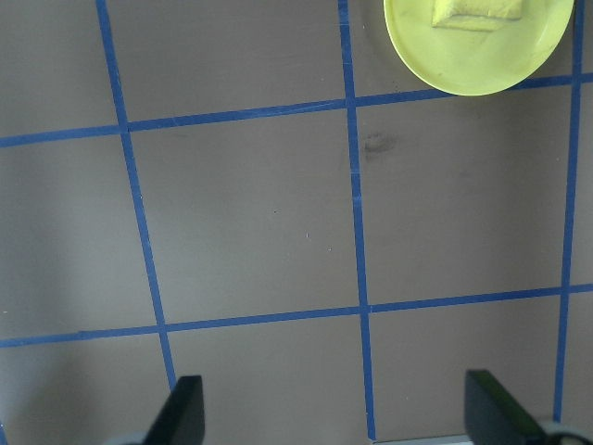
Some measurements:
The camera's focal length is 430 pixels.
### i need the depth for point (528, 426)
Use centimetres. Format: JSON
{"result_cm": 11.0}

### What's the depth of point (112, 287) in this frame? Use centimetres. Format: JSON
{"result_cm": 50.9}

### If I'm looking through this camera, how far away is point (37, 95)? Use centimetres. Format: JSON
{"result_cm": 45.2}

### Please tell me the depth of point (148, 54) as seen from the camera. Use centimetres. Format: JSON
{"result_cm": 44.3}

